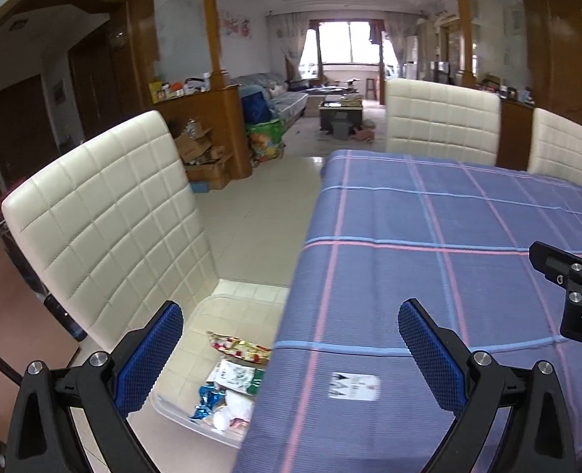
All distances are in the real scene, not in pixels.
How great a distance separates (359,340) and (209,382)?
36.2 centimetres

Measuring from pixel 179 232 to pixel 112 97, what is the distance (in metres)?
2.713

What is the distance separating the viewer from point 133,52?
65.83 inches

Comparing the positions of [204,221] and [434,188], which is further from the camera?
[204,221]

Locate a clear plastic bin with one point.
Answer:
(185, 420)

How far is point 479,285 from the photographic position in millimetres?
272

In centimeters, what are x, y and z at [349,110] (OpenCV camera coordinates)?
(73.3, -157.8, 299.0)

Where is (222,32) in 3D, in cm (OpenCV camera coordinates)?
(-102.9, -304.2, 299.0)

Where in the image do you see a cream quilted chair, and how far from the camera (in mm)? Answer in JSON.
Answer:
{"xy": [111, 223], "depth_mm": 389}

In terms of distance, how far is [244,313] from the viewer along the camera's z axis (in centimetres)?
65.9

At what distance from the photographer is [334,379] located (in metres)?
0.214

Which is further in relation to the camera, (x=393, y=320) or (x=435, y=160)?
(x=435, y=160)

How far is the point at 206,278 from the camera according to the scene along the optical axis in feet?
2.227

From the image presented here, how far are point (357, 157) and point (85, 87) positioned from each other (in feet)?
11.510

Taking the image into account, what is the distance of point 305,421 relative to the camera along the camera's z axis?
18.4cm

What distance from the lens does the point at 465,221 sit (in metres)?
0.380

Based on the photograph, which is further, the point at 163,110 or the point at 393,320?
the point at 163,110

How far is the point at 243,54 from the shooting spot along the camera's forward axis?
3739 mm

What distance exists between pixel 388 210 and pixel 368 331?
0.239m

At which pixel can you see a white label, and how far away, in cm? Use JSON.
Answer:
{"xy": [353, 386], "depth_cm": 20.6}
